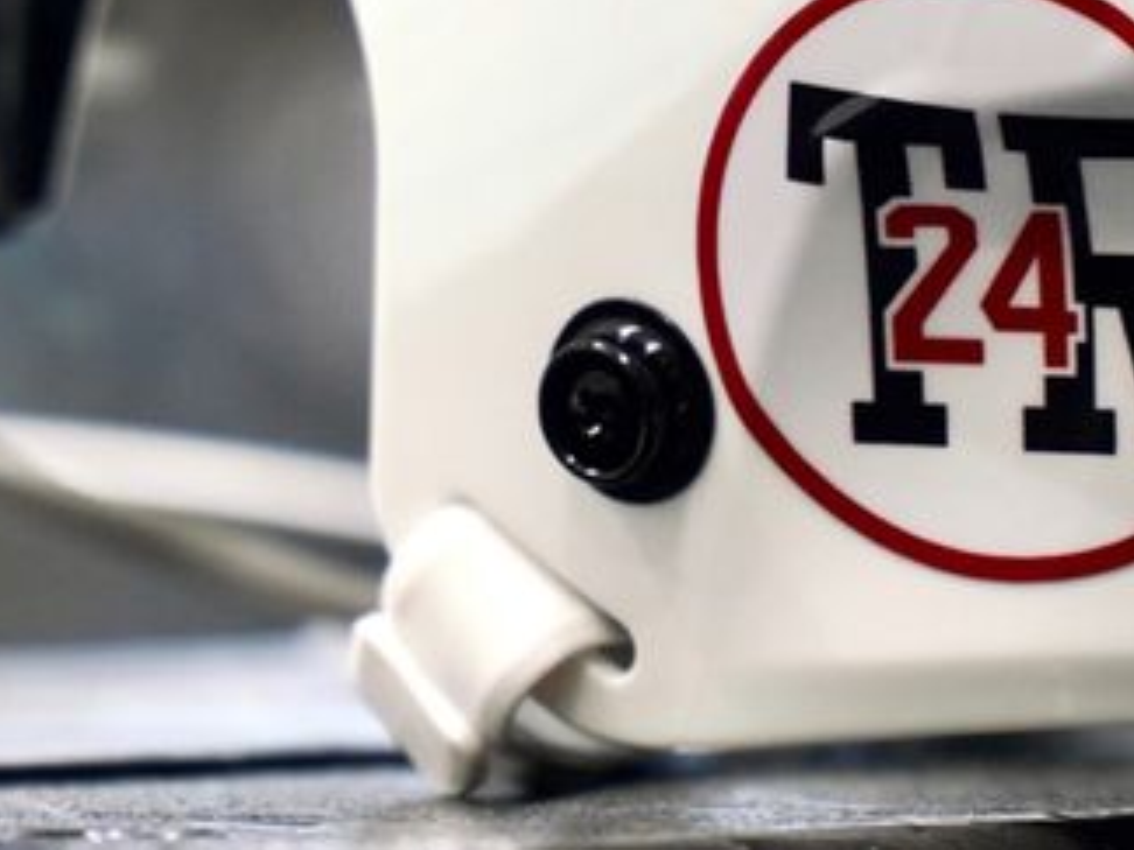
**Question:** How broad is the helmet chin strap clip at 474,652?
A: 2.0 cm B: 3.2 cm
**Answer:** A

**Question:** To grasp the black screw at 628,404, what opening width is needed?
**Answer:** 1.6 cm

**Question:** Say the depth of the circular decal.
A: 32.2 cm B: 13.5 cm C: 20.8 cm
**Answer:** A

